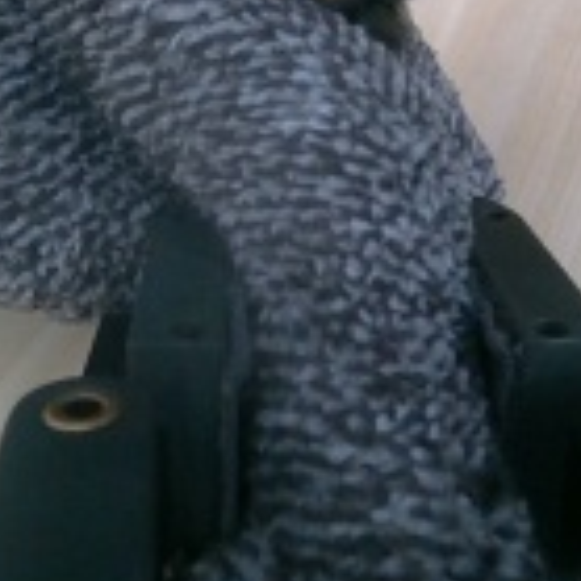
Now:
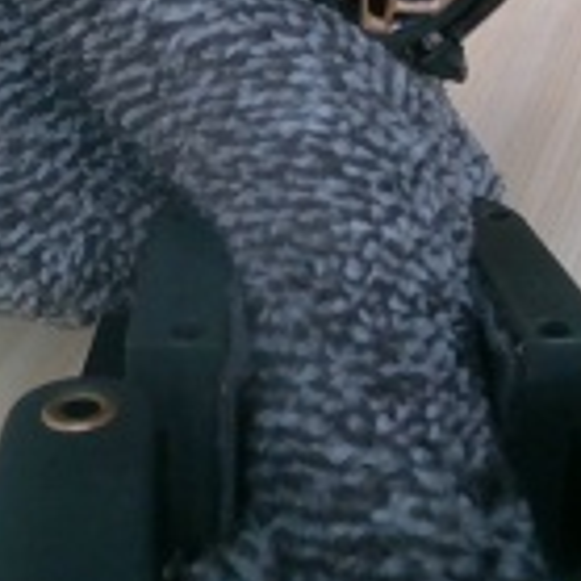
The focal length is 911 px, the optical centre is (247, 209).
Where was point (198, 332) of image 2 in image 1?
on the gripper
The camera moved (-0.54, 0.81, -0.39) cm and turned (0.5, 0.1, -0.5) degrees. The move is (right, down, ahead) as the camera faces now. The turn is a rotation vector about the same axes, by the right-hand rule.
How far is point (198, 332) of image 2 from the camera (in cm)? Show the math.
Match in image 1: it moves with the camera, so can't triangulate
Depth ~ 7.2 cm
